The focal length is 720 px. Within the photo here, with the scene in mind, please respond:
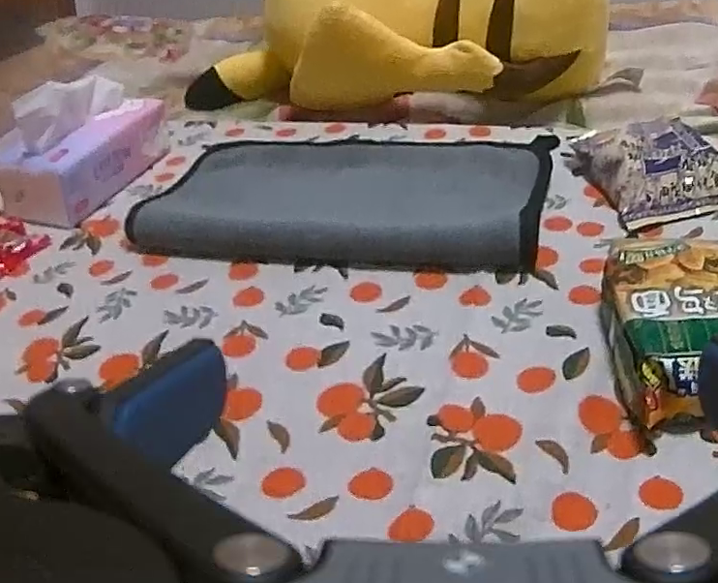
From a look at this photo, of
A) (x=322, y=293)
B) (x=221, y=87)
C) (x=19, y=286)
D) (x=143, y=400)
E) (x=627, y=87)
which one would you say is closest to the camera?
(x=143, y=400)

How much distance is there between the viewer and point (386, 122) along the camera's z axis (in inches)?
29.06

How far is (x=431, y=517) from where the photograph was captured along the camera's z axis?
0.31 m

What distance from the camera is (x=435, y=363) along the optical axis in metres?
0.40

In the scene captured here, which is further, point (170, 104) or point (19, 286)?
point (170, 104)

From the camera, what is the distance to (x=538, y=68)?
0.70 metres

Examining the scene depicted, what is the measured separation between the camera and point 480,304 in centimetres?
44.2

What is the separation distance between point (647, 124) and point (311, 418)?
1.249ft

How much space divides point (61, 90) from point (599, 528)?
20.80 inches

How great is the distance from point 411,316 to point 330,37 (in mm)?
353

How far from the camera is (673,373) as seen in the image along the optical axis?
1.052 feet

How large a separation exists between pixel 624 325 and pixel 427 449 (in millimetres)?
120

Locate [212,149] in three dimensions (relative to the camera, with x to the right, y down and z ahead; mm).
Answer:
(-139, -129, 655)

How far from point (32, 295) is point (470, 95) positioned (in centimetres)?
50.0

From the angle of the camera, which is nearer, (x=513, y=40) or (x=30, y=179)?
(x=30, y=179)

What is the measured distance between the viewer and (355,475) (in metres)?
0.34

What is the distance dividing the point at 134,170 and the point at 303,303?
280 mm

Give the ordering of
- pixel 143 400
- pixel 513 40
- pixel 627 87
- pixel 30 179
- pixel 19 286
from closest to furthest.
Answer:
pixel 143 400 < pixel 19 286 < pixel 30 179 < pixel 513 40 < pixel 627 87

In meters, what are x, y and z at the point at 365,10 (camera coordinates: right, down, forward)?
(0.002, -0.293, 0.714)

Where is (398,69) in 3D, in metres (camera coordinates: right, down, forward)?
(0.037, -0.219, 0.686)

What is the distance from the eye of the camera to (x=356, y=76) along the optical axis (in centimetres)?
70.3

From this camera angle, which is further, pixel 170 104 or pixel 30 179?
pixel 170 104

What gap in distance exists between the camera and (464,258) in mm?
472
